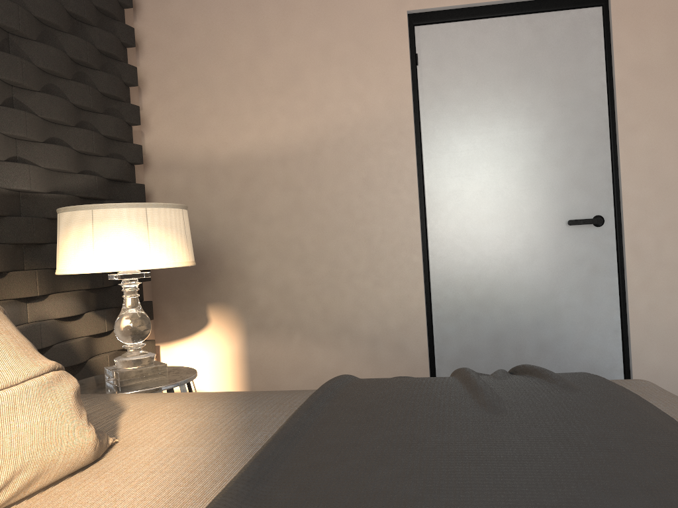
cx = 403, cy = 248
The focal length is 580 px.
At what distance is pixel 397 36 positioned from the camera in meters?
2.97

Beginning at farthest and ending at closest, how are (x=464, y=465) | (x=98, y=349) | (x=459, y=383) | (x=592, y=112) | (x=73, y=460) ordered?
(x=592, y=112) > (x=98, y=349) > (x=459, y=383) > (x=73, y=460) > (x=464, y=465)

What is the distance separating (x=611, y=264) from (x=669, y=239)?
0.29m

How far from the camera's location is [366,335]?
302 cm

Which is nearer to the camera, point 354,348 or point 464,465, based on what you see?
point 464,465

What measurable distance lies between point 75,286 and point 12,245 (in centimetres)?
37

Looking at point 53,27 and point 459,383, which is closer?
point 459,383

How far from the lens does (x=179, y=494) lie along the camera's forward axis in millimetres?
725

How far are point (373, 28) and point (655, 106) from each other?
1.45 m

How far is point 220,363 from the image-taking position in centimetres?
311

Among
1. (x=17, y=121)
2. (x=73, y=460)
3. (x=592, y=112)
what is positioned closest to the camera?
(x=73, y=460)

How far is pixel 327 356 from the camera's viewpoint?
3042 mm

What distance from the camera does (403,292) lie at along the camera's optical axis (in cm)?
299

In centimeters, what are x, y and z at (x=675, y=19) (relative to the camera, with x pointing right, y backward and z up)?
(131, -281, 110)

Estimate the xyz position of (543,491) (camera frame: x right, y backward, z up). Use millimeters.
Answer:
(155, -640, -267)

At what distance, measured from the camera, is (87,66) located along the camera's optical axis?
2621 millimetres

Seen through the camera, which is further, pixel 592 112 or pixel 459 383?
pixel 592 112

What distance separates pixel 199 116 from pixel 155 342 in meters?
1.24

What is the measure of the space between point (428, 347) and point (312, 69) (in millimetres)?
1565

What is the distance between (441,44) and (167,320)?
6.77 feet

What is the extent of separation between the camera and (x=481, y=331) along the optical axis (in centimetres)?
300

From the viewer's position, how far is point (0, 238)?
206 cm

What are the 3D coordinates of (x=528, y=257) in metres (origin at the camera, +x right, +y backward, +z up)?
(0.64, -2.96, -0.05)
